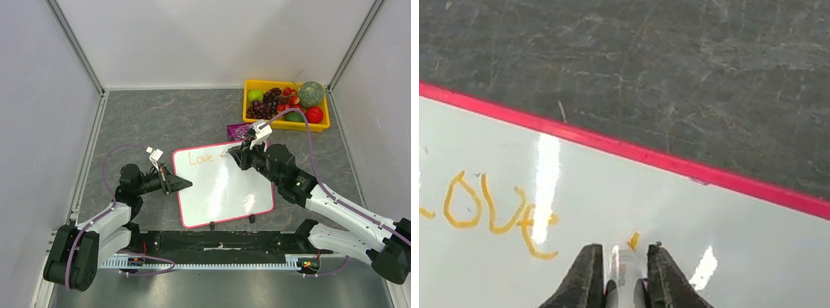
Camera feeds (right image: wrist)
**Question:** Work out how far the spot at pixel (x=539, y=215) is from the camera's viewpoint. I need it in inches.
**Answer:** 9

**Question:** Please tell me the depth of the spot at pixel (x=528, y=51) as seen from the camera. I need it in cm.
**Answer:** 53

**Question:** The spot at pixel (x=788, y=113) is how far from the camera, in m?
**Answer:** 0.42

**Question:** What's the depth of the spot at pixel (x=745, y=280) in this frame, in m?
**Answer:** 0.20

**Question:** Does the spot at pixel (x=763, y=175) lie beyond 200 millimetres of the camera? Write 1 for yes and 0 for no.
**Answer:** 1

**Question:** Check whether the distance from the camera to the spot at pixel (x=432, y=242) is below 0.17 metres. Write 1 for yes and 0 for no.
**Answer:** 0

